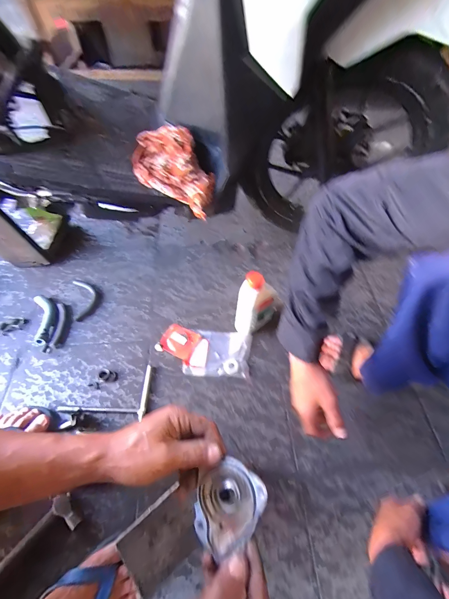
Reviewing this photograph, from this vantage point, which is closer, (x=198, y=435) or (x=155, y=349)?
(x=198, y=435)

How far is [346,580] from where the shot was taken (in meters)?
0.444

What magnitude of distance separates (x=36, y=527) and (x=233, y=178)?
705mm

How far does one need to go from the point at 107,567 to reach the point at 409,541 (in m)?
0.425

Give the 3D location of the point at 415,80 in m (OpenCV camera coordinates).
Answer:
(0.351, -0.403, 0.510)

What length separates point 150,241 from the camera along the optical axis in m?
0.861

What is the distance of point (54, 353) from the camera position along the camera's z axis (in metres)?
0.642

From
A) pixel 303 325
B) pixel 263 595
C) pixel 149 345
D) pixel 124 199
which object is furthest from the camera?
pixel 149 345

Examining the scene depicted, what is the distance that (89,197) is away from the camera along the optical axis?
0.517m

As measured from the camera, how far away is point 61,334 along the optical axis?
0.662m

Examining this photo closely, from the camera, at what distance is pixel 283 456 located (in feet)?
1.771

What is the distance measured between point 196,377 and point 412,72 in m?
0.719

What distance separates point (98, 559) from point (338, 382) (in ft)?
1.714

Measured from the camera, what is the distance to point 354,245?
1.149 ft

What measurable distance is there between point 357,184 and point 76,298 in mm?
688

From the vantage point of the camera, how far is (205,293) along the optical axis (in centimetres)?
73.8

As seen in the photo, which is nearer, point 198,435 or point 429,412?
point 198,435

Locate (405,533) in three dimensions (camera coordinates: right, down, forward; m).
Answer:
(0.232, 0.301, 0.356)

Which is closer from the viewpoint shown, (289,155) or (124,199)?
(124,199)

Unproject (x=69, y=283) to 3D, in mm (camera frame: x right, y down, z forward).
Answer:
(-417, -44, 747)

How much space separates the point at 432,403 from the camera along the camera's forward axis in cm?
61.1

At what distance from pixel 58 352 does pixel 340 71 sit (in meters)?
0.788

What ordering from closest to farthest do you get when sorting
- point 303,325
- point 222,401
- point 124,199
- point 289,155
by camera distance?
point 303,325
point 124,199
point 222,401
point 289,155
